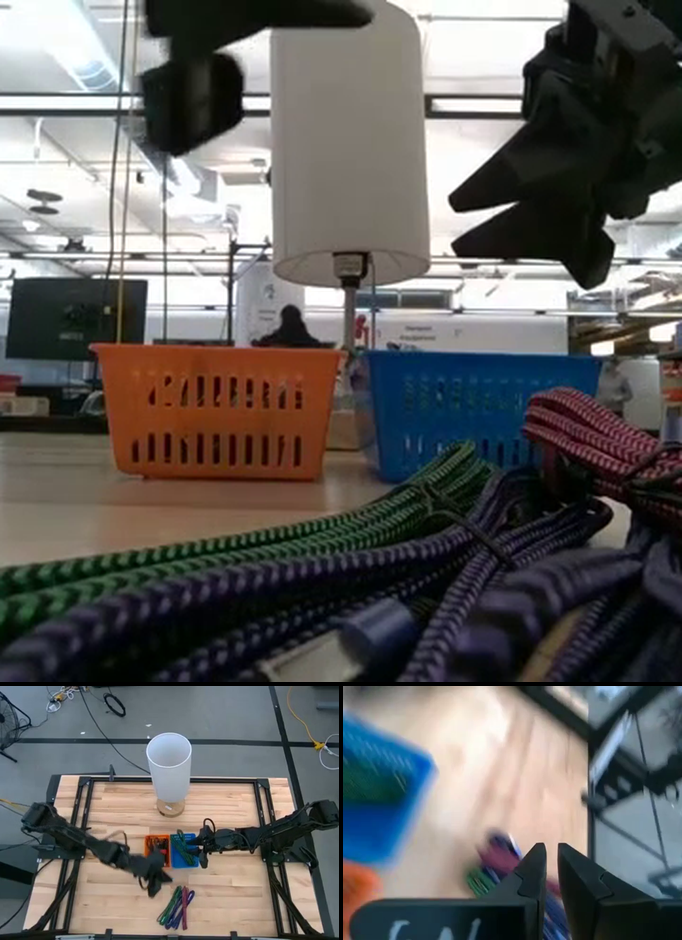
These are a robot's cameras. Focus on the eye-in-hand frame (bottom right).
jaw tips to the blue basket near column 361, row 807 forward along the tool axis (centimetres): 11.5
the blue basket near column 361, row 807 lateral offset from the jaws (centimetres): 17.8 to the left
